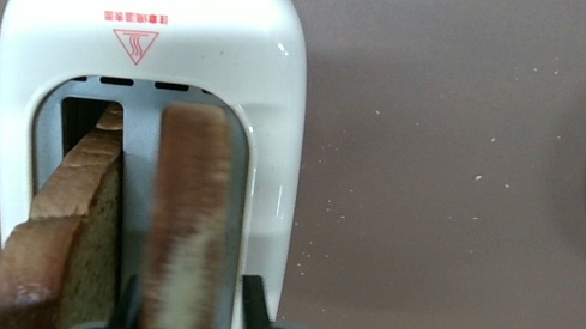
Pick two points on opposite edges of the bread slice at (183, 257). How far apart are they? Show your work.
True size ≈ 1.9 cm
Endpoints: (145, 253), (221, 261)
Size in pixels = √((221 − 145)² + (261 − 253)²) = 76 px
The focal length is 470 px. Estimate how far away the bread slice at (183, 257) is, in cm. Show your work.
Depth = focal length × true size / size in pixels = 470 × 1.9 / 76 = 11.8 cm
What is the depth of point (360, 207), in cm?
35.7
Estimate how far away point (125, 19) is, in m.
0.172
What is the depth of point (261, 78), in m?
0.174
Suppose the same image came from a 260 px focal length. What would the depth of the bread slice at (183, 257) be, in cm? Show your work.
Depth = focal length × true size / size in pixels = 260 × 1.9 / 76 = 6.5 cm
